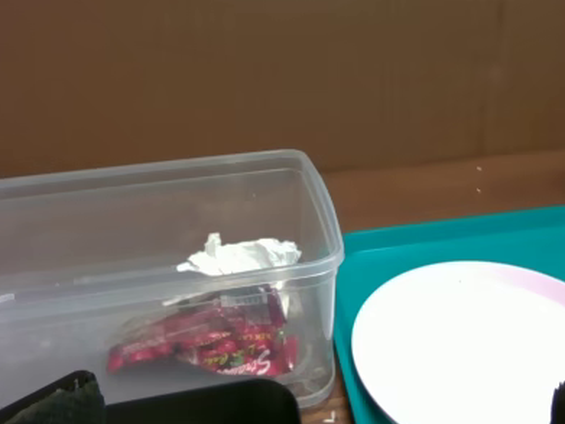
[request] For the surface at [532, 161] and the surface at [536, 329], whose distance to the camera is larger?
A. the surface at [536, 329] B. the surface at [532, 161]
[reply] B
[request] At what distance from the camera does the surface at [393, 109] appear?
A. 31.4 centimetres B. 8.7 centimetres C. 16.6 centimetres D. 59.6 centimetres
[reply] D
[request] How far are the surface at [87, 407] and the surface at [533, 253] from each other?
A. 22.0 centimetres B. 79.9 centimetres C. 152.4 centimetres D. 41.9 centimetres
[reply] D
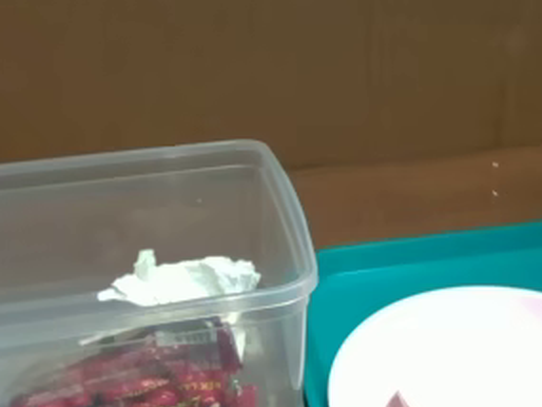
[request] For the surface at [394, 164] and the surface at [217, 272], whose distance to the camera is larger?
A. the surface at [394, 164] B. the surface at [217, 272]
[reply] A
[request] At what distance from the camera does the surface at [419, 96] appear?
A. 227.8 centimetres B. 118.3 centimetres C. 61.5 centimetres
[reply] C
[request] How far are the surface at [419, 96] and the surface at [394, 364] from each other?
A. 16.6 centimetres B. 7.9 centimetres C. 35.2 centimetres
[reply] C
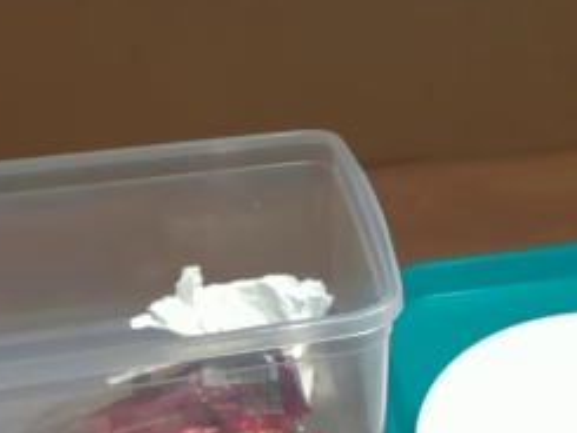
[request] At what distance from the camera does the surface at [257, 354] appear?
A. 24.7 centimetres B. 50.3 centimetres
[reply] A
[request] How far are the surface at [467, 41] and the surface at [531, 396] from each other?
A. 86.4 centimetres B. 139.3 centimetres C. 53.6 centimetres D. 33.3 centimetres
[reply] D
